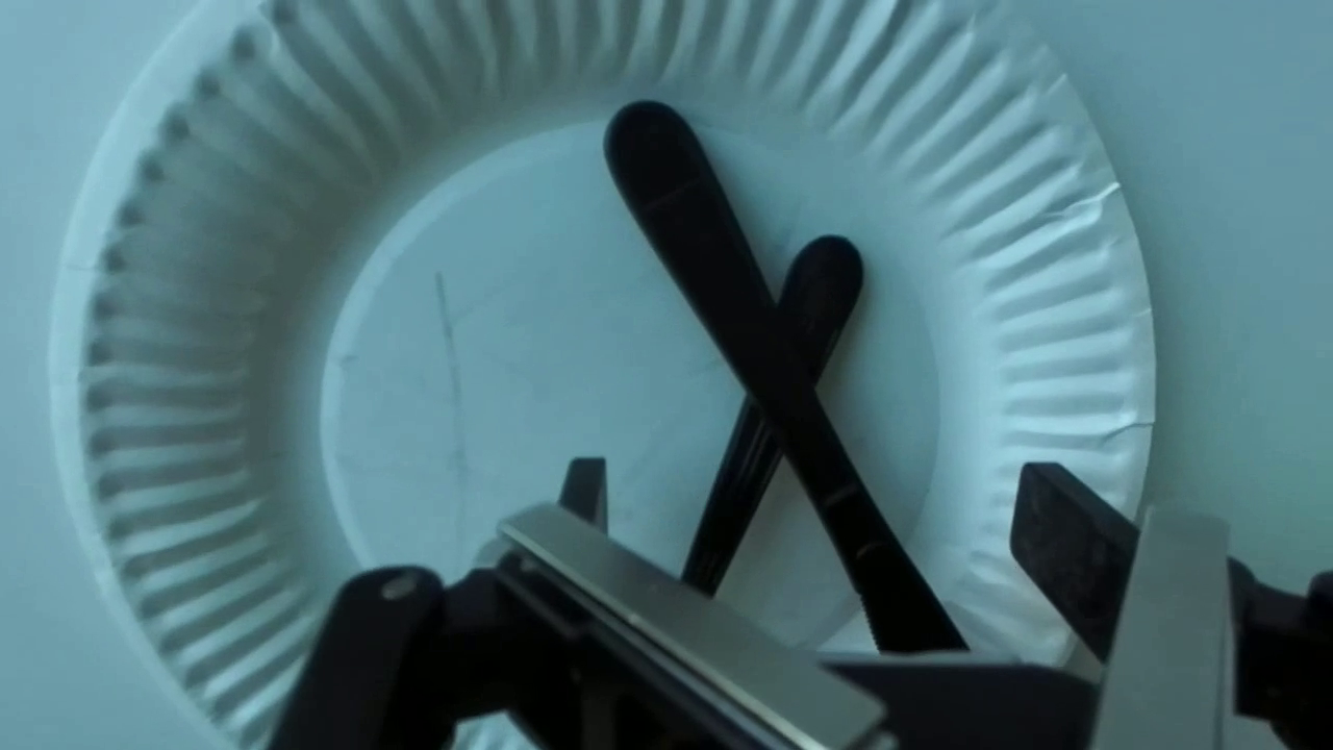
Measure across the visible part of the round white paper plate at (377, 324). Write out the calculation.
True span ≈ 22.1 cm
Opposite edges: (55, 373), (1153, 373)
Span in pixels = 1153 - 55 = 1098 px
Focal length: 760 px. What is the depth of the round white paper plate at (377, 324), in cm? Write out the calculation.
Depth = focal length · true span / span in pixels = 760 · 22.1 / 1098 = 15.3 cm
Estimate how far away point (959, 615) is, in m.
0.184
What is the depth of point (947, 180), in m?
0.160
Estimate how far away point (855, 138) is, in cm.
15.8
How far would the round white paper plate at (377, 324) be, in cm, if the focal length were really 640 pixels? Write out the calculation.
Depth = focal length · true span / span in pixels = 640 · 22.1 / 1098 = 12.9 cm
